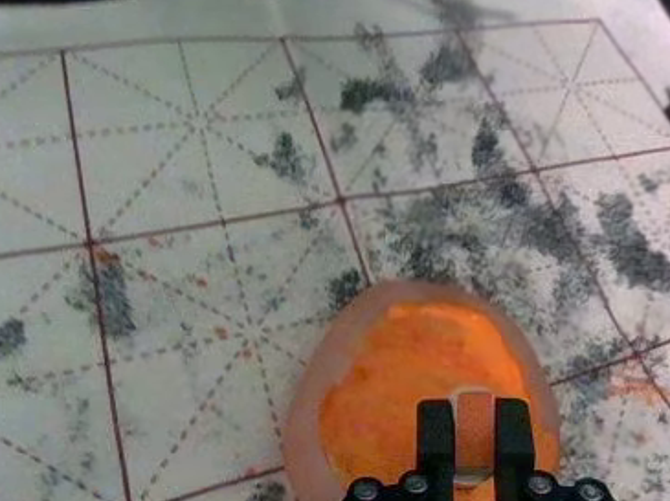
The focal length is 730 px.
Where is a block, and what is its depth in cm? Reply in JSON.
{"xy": [474, 432], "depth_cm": 15.2}
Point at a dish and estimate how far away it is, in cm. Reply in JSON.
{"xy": [314, 391], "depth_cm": 24.1}
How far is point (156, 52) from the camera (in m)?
0.332
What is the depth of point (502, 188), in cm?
33.9
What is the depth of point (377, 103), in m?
0.352
